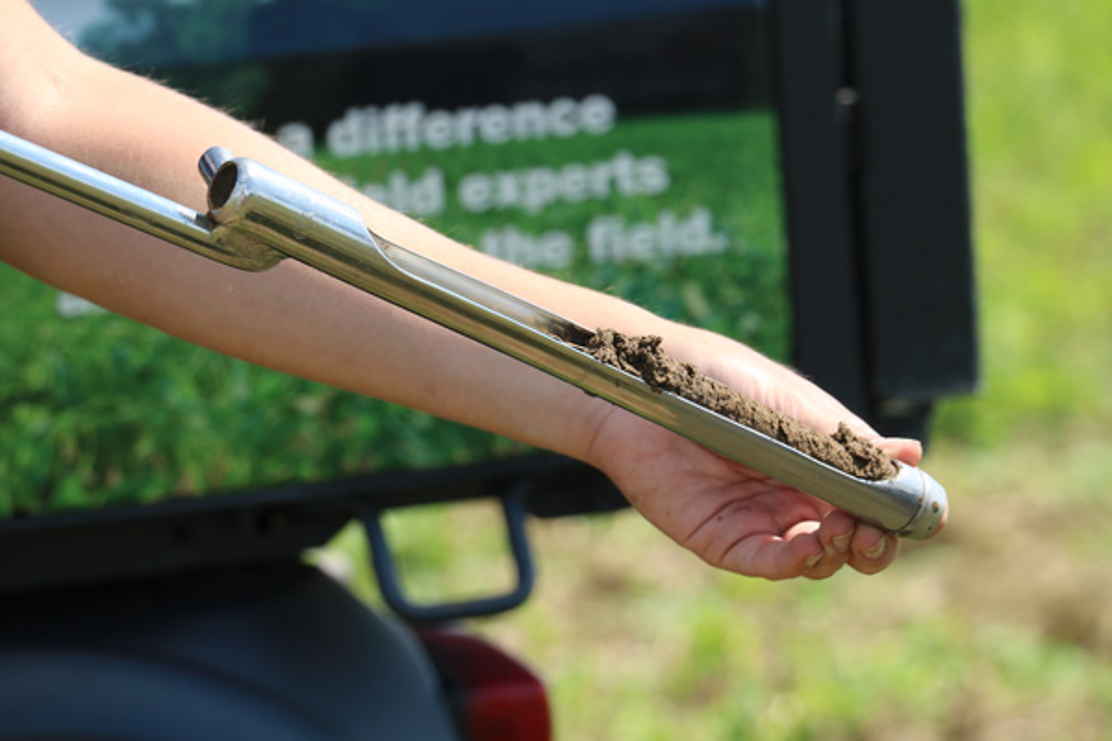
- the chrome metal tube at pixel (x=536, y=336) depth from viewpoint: 1.06 m
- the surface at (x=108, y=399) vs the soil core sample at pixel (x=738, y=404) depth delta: 0.41 m
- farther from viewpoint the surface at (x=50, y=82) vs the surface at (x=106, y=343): the surface at (x=106, y=343)
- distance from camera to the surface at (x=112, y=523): 1.54 m
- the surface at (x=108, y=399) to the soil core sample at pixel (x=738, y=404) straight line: 0.58 m
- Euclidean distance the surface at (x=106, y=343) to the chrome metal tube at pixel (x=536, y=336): 0.55 m
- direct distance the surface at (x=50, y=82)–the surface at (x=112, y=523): 0.42 m
